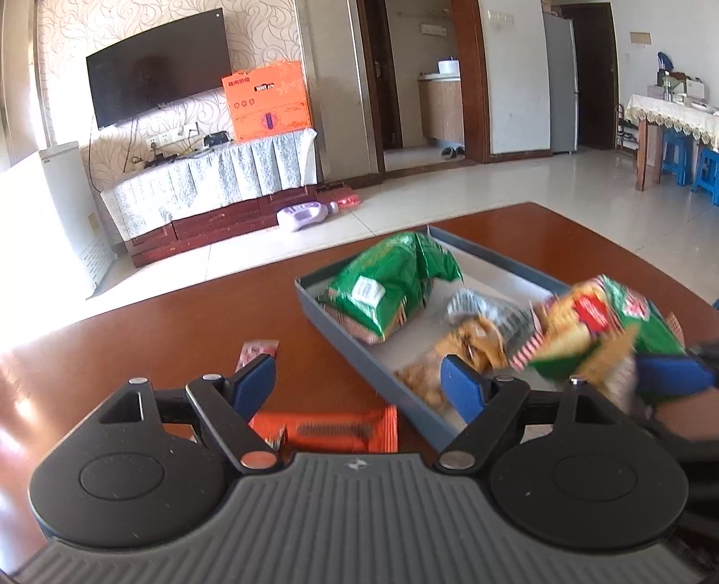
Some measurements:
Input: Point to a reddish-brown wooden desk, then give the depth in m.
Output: (134, 341), 0.33 metres
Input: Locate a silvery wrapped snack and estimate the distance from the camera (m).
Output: (489, 309), 0.24 metres
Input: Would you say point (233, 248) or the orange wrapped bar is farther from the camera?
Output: Point (233, 248).
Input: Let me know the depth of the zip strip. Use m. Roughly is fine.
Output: Can't see any zip strip.
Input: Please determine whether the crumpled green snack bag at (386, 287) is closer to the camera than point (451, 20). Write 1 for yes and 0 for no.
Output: 1
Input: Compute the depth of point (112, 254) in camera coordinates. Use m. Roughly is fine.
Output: 1.87 metres.
